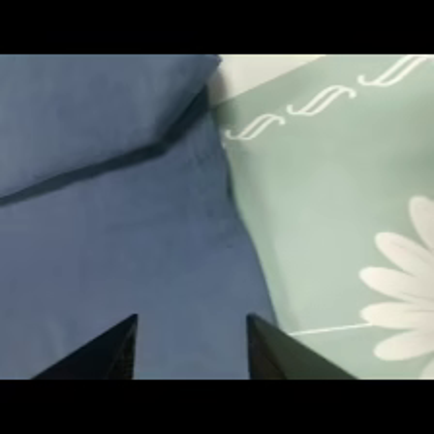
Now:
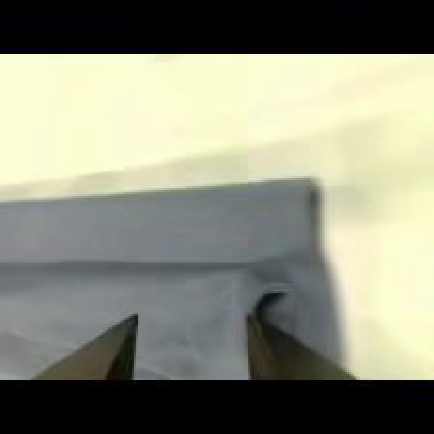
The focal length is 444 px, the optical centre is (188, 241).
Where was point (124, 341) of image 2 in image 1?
on the gripper
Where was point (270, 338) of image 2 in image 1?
on the gripper
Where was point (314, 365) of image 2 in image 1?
on the gripper
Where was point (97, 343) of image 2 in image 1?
on the gripper
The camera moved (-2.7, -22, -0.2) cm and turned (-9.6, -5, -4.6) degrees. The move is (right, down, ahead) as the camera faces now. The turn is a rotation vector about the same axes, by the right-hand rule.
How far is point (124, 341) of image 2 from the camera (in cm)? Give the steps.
Same point in image 1: it moves with the camera, so can't triangulate
Depth by eye: about 16.6 cm
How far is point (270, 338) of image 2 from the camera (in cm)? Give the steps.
Same point in image 1: it moves with the camera, so can't triangulate
Depth by eye: about 16.7 cm
